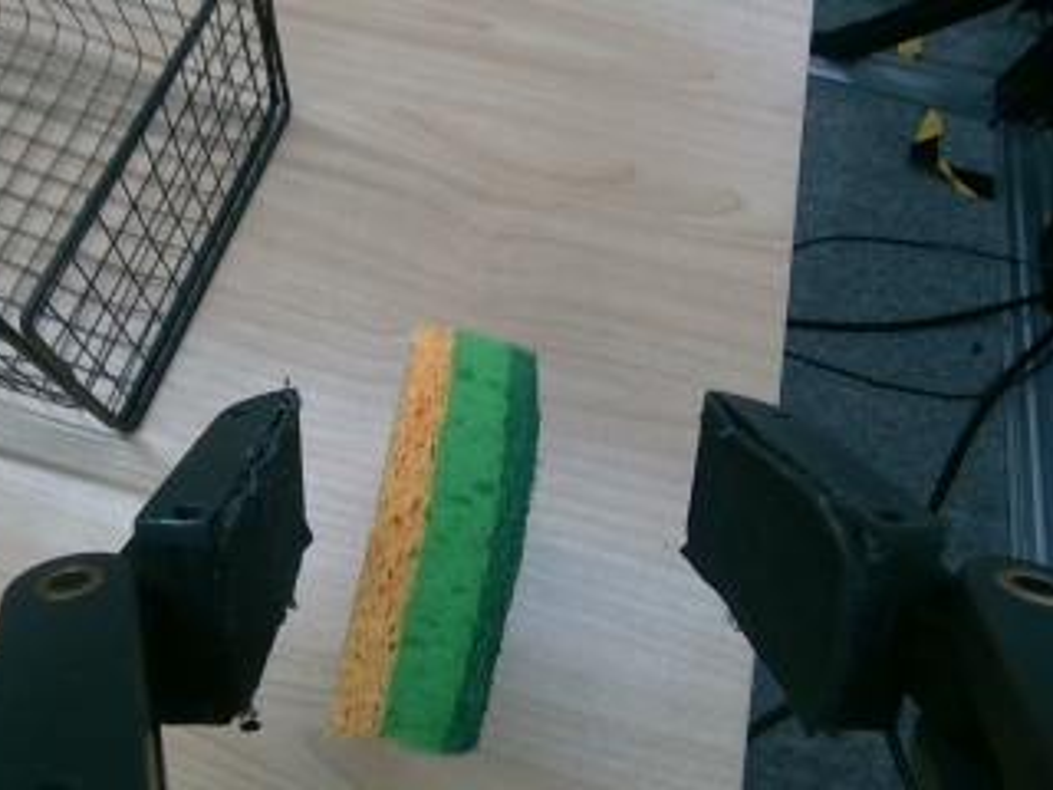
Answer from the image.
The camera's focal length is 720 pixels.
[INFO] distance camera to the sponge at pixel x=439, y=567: 4.7 in
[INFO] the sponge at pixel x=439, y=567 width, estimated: 1.0 in
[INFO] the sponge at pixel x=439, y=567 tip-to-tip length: 2.9 in
